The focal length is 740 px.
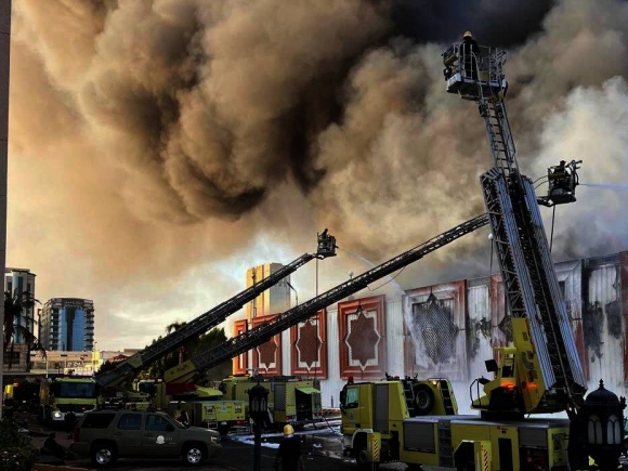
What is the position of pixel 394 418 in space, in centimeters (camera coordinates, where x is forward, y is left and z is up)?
(1803, -196, -444)

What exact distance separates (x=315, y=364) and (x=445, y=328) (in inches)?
531

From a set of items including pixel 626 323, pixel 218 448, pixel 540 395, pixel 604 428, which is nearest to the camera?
pixel 604 428

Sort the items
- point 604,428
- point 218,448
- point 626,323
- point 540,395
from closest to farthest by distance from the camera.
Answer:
1. point 604,428
2. point 540,395
3. point 218,448
4. point 626,323

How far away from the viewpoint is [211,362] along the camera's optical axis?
33.3 m

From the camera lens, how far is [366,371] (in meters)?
42.5

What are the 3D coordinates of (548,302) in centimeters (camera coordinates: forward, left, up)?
(1547, -488, -140)

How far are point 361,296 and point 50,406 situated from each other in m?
19.3

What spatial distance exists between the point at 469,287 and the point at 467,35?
19.8m

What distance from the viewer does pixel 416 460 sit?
665 inches

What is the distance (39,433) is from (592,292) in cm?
2309

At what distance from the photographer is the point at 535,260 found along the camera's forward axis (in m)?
15.8

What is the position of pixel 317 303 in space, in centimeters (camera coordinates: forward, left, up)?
(3095, -16, -284)

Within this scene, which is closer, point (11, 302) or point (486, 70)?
point (486, 70)

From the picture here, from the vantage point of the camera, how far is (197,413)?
101 feet

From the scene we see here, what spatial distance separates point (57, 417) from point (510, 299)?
2626cm

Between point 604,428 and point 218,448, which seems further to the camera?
point 218,448

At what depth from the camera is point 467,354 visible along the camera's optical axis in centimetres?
3489

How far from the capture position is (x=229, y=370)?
7399cm

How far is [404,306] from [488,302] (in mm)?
7056

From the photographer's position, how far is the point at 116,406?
111 feet

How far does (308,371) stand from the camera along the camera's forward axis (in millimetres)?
48874

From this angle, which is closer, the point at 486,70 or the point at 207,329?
the point at 486,70
